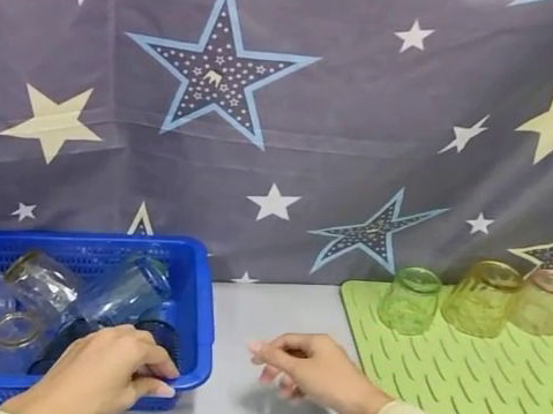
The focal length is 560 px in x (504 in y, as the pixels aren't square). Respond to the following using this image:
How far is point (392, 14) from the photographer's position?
56.0cm

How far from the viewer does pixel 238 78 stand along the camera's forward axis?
60.1 centimetres

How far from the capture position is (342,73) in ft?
1.959

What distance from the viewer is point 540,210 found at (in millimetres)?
806

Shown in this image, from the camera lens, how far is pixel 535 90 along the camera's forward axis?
69.7 cm

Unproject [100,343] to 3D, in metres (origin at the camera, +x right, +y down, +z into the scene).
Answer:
(-0.150, 0.130, 0.460)

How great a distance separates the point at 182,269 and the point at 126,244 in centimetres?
8.4

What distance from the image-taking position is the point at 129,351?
457 millimetres

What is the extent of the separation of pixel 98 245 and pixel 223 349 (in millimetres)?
229

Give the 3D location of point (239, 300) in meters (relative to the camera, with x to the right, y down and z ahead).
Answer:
(-0.054, 0.149, 0.791)

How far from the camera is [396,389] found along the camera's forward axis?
2.274 ft

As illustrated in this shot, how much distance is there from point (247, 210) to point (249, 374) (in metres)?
0.226

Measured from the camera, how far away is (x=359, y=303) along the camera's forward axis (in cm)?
82.5

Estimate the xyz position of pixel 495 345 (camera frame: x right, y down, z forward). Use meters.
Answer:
(0.288, 0.207, 0.788)

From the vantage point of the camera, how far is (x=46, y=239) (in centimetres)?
72.2

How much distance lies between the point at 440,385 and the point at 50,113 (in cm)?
58.7
